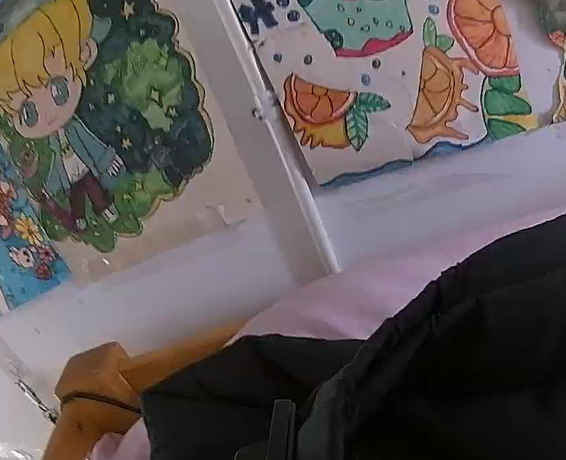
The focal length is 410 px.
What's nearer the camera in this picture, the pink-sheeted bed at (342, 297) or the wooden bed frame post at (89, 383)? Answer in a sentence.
When the pink-sheeted bed at (342, 297) and the wooden bed frame post at (89, 383) are compared by distance to the camera, the closer is the pink-sheeted bed.

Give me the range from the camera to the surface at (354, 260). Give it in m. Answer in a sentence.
The range from the camera to the surface at (354, 260) is 0.457 m.

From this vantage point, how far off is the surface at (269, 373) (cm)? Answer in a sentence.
In this image, the depth of the surface at (269, 373) is roughly 22.1 cm.

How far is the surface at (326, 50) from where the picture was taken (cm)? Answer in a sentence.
In this image, the depth of the surface at (326, 50) is roughly 35.6 cm.

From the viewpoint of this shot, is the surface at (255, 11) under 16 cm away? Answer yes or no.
no

